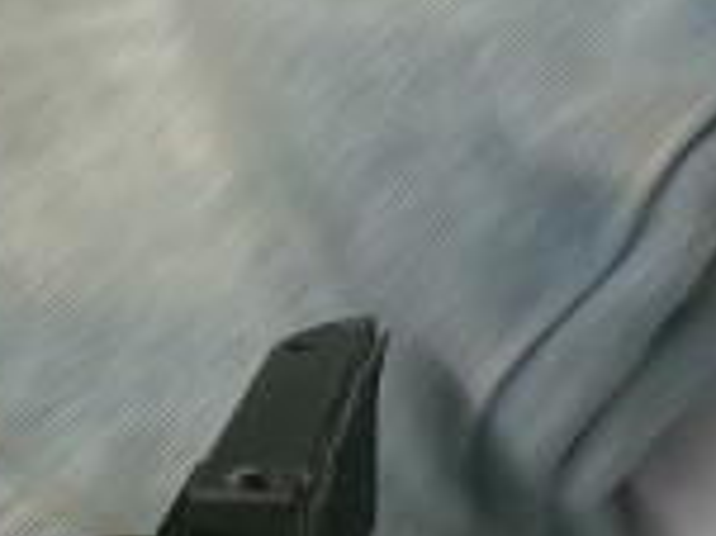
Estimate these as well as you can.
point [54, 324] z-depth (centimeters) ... 16
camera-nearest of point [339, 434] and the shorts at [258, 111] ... point [339, 434]
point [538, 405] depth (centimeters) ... 11
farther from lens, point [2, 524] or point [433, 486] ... point [2, 524]
